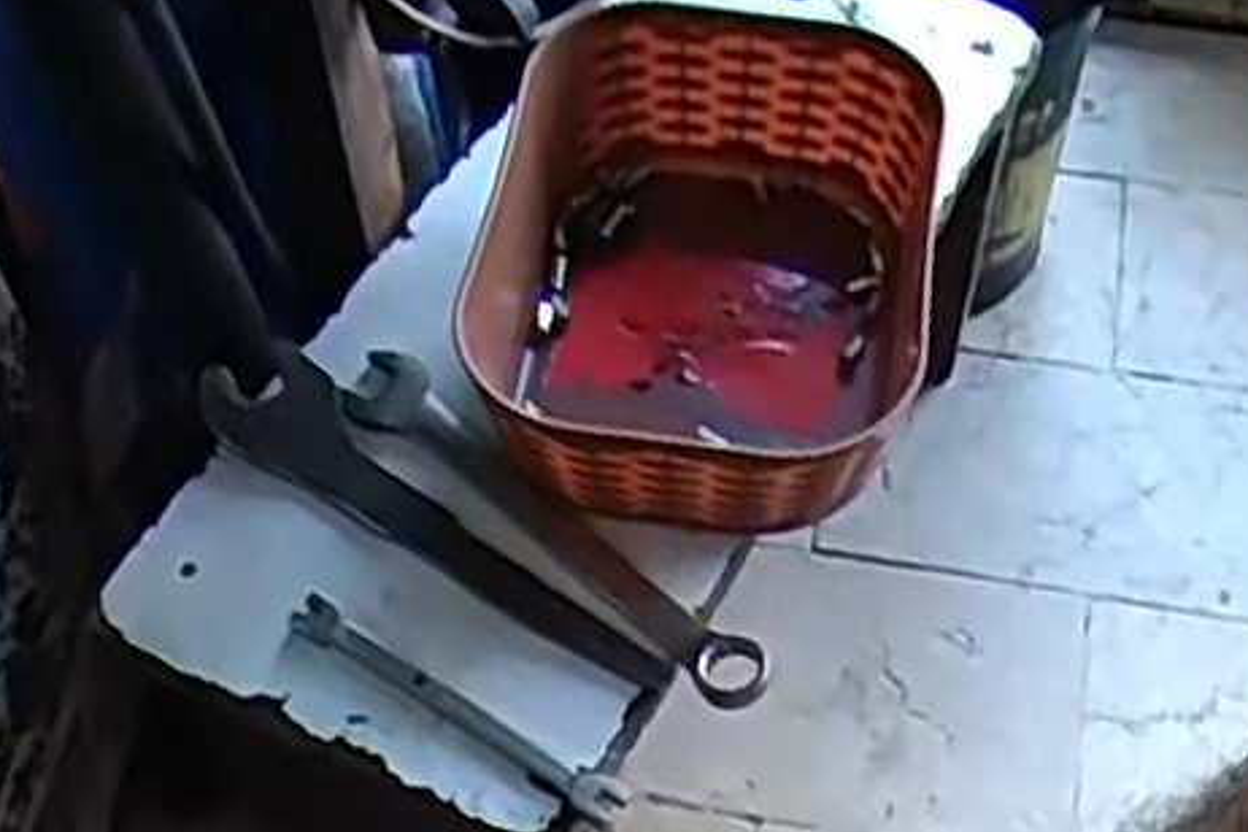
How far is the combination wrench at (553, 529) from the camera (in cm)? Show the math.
Edges: (361, 372), (766, 690)
True span across the view ≈ 18.9 cm
Apparent span = √((766 - 361)² + (690 - 372)²) = 515 px
Focal length ≈ 1670 px
Distance from the camera = focal length · true span / apparent span = 1670 · 18.9 / 515 = 61.3 cm
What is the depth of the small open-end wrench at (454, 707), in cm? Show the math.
Edges: (298, 610), (621, 812)
True span across the view ≈ 12.9 cm
Apparent span = √((621 - 298)² + (812 - 610)²) = 381 px
Distance from the camera = focal length · true span / apparent span = 1670 · 12.9 / 381 = 56.5 cm
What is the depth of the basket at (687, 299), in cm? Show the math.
Edges: (697, 8), (697, 529)
True span across the view ≈ 19.9 cm
Apparent span = 529 - 8 = 521 px
Distance from the camera = focal length · true span / apparent span = 1670 · 19.9 / 521 = 63.8 cm
